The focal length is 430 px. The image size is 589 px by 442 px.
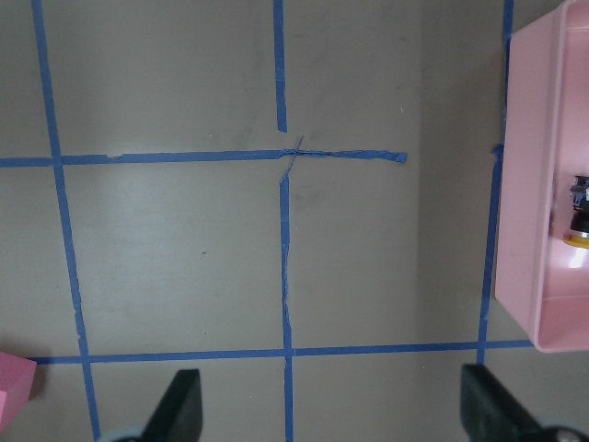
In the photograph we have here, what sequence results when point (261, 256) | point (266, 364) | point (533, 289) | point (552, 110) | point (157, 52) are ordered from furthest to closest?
point (266, 364), point (261, 256), point (157, 52), point (533, 289), point (552, 110)

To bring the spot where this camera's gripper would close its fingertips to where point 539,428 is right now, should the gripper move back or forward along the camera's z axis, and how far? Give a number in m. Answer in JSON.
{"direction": "back", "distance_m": 0.050}

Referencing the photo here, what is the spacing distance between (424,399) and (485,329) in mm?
117

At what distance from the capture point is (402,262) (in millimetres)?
496

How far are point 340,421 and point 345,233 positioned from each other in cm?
24.7

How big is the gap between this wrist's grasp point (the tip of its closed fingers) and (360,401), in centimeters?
41.8

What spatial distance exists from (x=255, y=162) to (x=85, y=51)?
205 millimetres

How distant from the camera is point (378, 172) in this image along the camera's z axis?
0.470 m

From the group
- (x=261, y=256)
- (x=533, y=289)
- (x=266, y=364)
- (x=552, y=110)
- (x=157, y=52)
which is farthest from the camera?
(x=266, y=364)

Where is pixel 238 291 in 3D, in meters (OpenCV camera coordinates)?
(-0.066, 0.080, 0.500)

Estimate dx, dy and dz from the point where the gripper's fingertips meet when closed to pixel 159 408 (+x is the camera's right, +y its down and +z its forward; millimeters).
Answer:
(-50, -6, -41)

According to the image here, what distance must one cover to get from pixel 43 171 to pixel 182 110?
167 millimetres

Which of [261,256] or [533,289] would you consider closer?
[533,289]

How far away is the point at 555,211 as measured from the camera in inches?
19.06

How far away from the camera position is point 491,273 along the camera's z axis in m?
0.501

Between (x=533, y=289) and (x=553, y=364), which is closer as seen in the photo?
(x=533, y=289)

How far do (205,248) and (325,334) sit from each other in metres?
0.176

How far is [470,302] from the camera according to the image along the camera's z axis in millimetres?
509

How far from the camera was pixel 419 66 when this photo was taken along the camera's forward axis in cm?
44.5

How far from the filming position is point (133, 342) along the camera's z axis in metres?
0.512

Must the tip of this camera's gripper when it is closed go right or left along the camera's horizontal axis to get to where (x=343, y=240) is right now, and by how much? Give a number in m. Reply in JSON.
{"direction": "right", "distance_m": 0.043}

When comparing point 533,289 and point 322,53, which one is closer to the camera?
point 533,289

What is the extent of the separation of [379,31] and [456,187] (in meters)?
0.186

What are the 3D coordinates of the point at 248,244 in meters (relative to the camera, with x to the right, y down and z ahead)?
(-0.053, 0.025, 0.487)

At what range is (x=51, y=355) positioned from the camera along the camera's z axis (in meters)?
0.514

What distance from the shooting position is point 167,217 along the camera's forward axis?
0.477m

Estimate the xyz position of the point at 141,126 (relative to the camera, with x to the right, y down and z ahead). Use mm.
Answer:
(-164, -102, 453)
